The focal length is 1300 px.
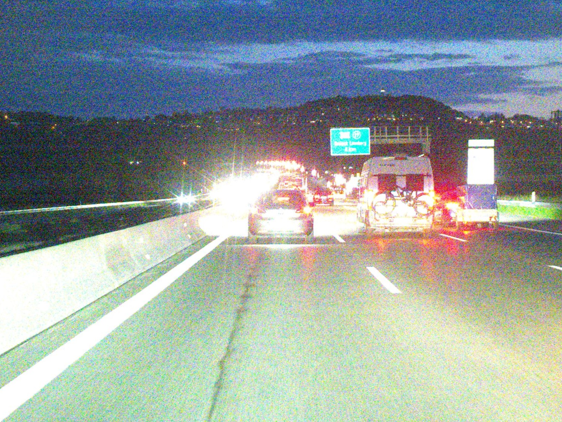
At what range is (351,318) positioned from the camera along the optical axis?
1498cm

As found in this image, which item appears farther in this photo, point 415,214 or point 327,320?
point 415,214

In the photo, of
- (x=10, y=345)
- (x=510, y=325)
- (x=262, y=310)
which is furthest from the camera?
(x=262, y=310)

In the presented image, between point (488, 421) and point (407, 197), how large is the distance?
95.0 feet

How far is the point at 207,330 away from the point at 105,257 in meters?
5.30

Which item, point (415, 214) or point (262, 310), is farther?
point (415, 214)

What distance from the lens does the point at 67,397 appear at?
932 cm

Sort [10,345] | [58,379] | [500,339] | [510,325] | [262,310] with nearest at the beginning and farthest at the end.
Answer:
[58,379], [10,345], [500,339], [510,325], [262,310]

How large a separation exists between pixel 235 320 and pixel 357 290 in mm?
4553

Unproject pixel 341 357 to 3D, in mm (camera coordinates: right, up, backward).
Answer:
(543, -1306, -11618)

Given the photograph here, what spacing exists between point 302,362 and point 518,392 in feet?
7.65

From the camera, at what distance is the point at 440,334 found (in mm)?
13368

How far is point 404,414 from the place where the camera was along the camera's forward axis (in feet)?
28.5

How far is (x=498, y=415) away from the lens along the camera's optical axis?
8631mm

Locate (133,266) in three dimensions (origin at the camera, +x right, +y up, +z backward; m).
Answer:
(-2.39, -0.89, -21.01)

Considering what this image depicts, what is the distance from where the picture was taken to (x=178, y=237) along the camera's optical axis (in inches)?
1176

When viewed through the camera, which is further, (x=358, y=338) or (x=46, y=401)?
(x=358, y=338)

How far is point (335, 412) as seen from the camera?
8793 mm

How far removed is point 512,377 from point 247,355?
2492mm

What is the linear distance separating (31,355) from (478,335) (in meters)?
4.53

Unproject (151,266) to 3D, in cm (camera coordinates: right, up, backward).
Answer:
(-228, -97, -2285)

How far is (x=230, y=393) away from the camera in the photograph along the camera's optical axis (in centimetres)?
953

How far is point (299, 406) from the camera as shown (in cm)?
909
